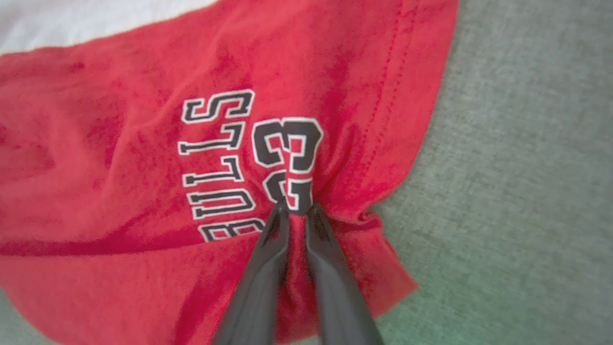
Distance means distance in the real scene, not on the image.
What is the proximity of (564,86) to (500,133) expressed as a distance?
0.024 m

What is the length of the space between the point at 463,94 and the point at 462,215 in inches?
1.51

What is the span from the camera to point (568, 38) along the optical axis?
0.078m

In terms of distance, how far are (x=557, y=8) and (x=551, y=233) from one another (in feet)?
0.232

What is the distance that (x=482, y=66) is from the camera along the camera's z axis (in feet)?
0.268

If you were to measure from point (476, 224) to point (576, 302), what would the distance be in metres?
0.036

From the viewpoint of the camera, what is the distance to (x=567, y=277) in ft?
0.246

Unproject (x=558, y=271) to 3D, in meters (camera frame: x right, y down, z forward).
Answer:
(0.075, 0.030, 0.076)

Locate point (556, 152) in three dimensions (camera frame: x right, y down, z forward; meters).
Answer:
(0.075, -0.006, 0.077)

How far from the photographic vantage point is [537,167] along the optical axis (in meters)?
0.078

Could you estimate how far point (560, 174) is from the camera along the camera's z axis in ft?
0.251

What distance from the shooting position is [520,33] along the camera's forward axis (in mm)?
81

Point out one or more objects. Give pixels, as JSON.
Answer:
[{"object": "garment", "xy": [122, 160]}]

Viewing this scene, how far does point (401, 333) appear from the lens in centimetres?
8.3

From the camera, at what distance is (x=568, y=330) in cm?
7.4
